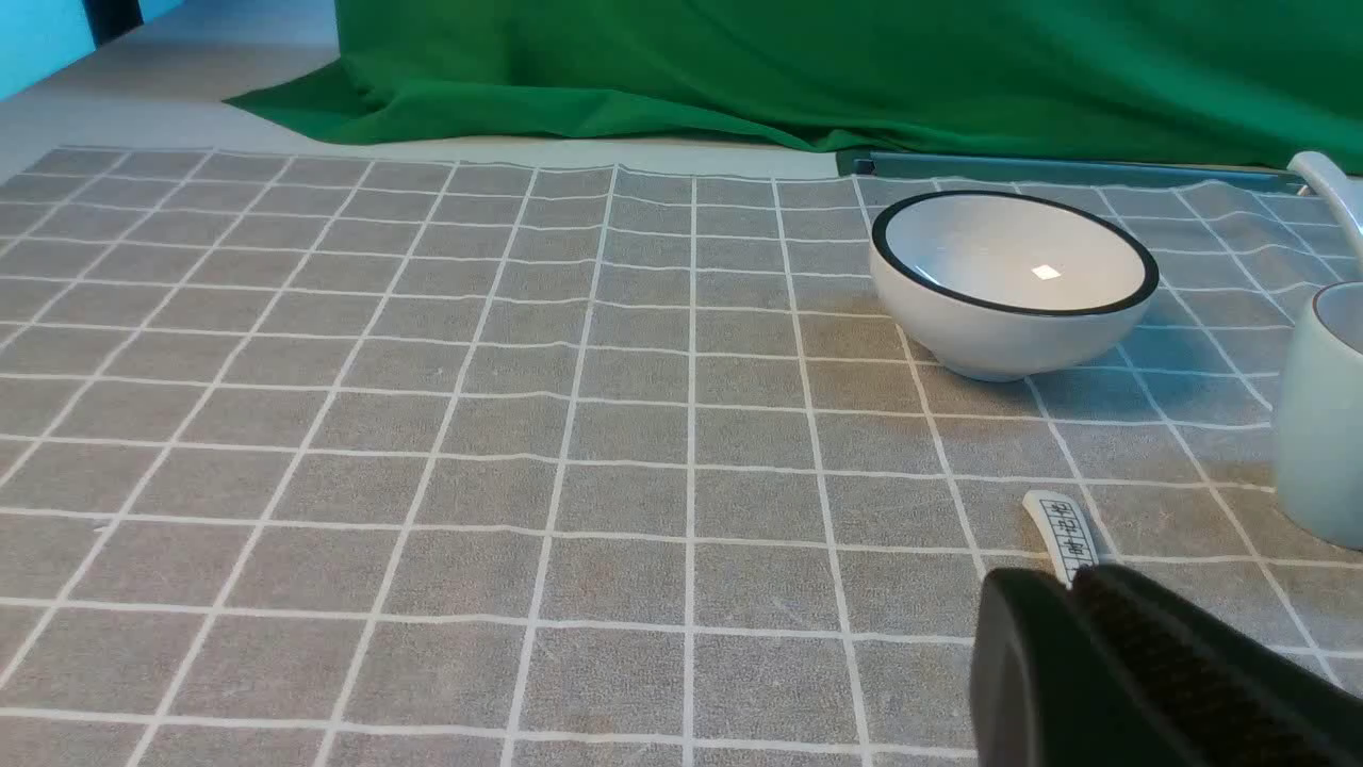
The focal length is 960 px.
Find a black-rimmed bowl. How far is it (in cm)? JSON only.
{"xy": [1012, 280], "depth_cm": 43.9}
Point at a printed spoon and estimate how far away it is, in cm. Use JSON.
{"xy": [1064, 527], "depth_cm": 32.9}
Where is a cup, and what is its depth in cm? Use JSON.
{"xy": [1325, 426], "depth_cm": 31.7}
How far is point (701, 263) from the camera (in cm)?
50.3
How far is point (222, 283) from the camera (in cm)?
47.0
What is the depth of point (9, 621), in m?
0.296
